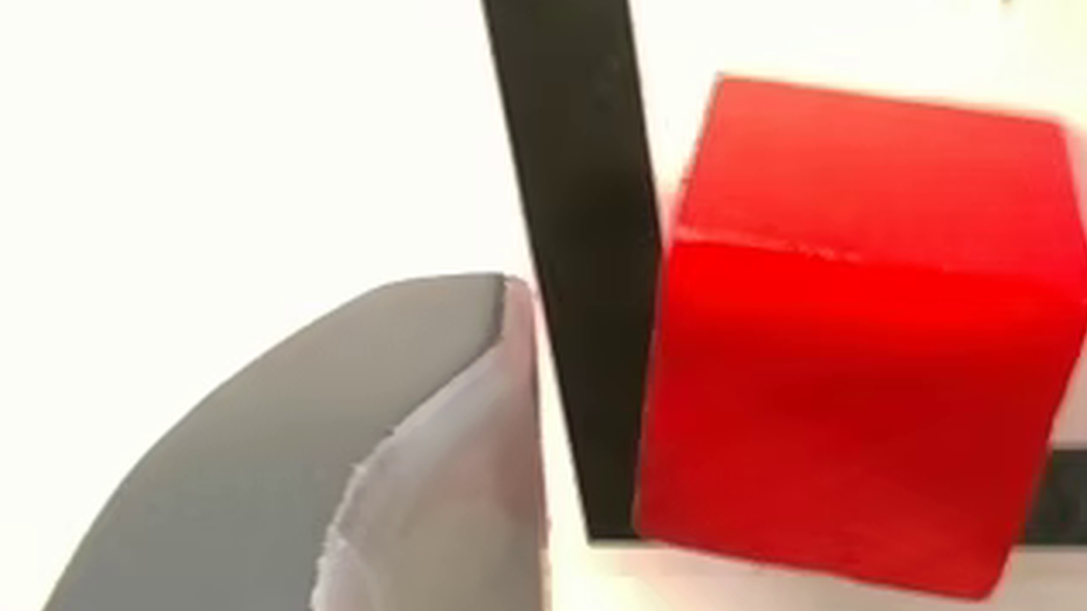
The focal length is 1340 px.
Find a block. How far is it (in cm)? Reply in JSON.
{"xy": [879, 276], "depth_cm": 12.6}
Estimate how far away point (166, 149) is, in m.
0.184
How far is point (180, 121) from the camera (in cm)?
18.1
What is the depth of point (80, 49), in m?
0.178
